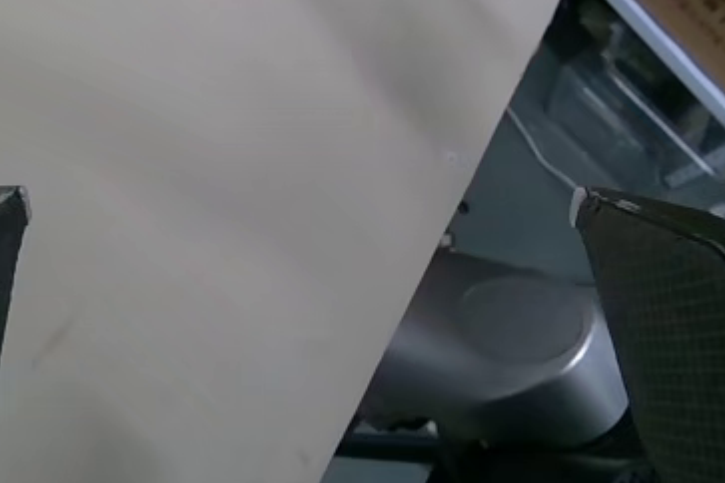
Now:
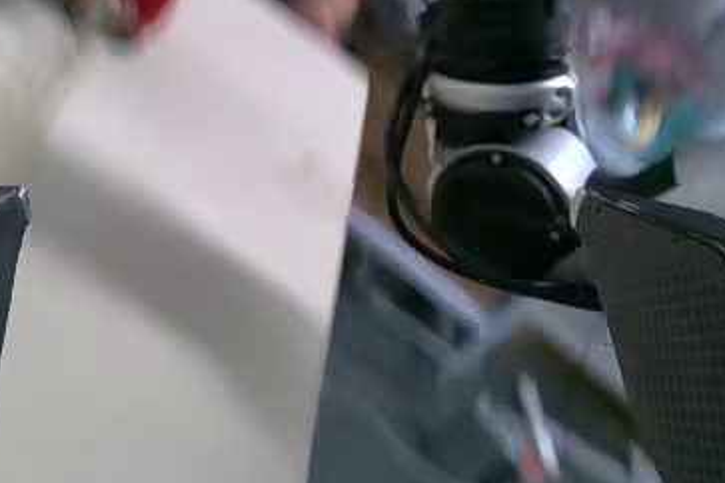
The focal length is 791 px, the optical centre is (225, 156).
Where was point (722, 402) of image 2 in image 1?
on the gripper
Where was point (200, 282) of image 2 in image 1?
out of view
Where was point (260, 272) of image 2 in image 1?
out of view
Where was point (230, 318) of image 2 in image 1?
out of view
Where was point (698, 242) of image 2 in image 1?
on the gripper
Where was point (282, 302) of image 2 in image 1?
out of view
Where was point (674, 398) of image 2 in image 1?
on the gripper
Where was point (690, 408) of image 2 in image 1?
on the gripper
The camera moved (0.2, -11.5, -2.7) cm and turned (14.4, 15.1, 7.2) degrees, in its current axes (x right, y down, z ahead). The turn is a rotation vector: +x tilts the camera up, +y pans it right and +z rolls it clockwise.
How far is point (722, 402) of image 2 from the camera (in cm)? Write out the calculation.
In image 1: it moves with the camera, so can't triangulate
Depth ~ 7.2 cm
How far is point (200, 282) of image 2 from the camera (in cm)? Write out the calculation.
In image 1: out of view, so can't triangulate
Depth ~ 35.6 cm
